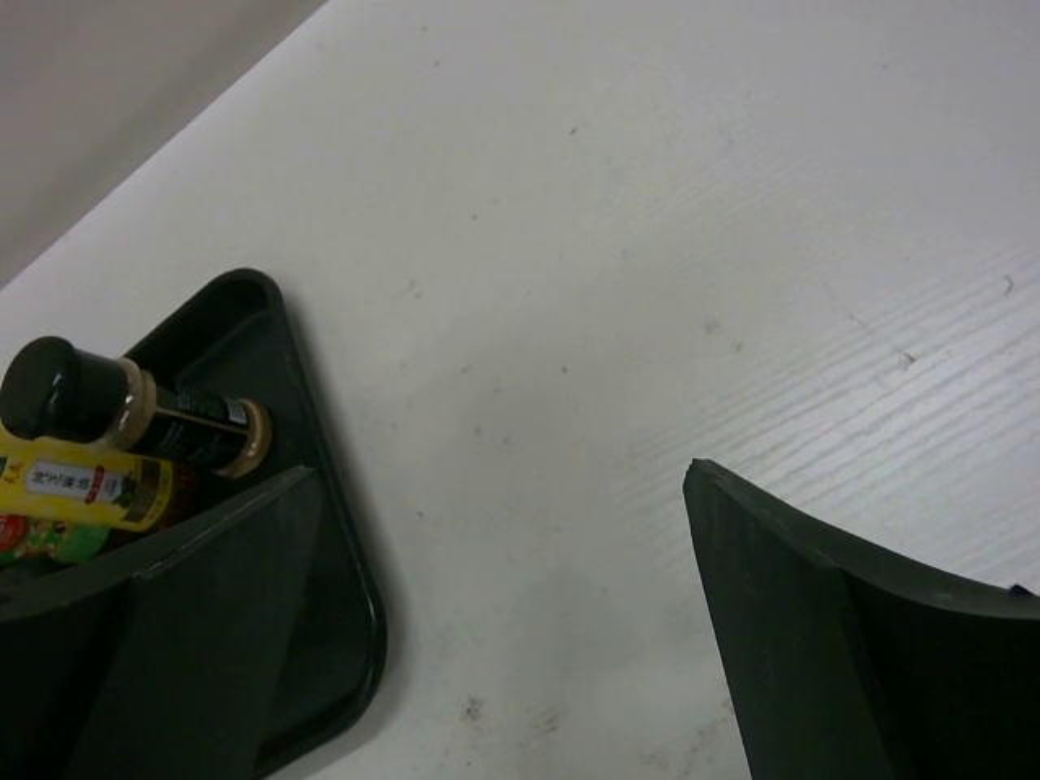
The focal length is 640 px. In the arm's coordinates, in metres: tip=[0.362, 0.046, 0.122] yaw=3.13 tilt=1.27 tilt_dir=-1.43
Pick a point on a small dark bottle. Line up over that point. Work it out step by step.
Small dark bottle: pixel (67, 394)
Spot straight below the gripper: (636, 534)
Offset right in the picture ≈ -0.183 m
Offset up in the picture ≈ 0.051 m
Picture right, in the arm's axes = (cos(yaw), sin(yaw)) = (cos(3.13), sin(3.13)) = (-1.000, 0.012)
Picture up, in the arm's axes = (-sin(yaw), cos(yaw)) = (-0.012, -1.000)
Move = offset right × picture right + offset up × picture up = -0.183 × (-1.000, 0.012) + 0.051 × (-0.012, -1.000) = (0.182, -0.053) m
New position = tip + move = (0.362, 0.046) + (0.182, -0.053) = (0.544, -0.007) m
Length of the move = √(0.182² + (-0.053)²) = 0.190 m
Already lined up (within 0.02 m)? 0.190 ≥ 0.02, so no
